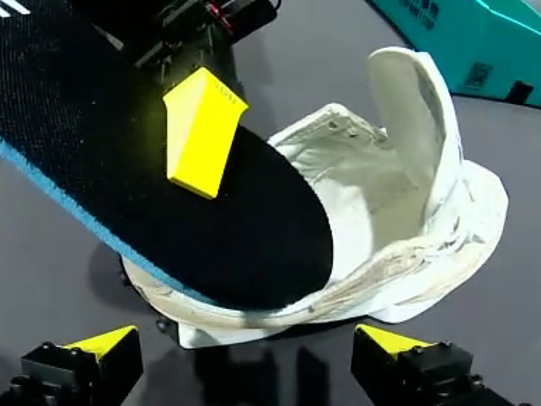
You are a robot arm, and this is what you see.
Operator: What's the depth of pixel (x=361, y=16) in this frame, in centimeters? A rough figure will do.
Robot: Approx. 42 centimeters
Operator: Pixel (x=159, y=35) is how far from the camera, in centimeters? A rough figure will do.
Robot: Approx. 13 centimeters
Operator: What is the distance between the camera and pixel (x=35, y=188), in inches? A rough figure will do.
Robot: Approx. 10 inches
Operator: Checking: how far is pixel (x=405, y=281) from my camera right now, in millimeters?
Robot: Approx. 156 millimeters
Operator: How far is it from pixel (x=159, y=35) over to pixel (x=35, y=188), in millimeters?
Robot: Approx. 241 millimeters
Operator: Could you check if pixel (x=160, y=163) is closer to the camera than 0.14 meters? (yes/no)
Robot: Yes
